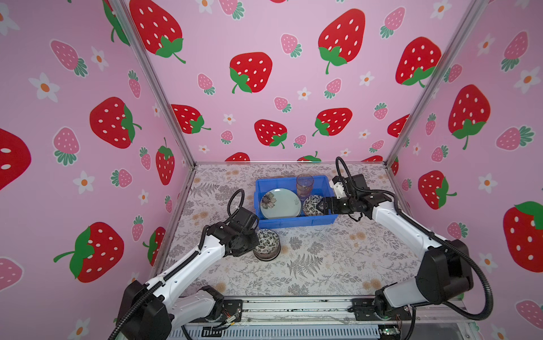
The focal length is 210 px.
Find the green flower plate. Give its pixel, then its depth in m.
(278, 203), 1.024 m
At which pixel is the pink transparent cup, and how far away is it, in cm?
(304, 182), 102.8 cm
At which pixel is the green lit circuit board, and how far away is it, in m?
(383, 328), 0.727 m
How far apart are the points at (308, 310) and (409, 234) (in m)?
0.490
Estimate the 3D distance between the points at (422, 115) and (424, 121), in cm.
4.1
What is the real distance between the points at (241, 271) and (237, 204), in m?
0.333
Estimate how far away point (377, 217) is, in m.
0.595
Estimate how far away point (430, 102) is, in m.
0.947
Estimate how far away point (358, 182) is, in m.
0.681
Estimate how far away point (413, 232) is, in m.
0.495
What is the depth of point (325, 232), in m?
0.957
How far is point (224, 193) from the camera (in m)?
1.101
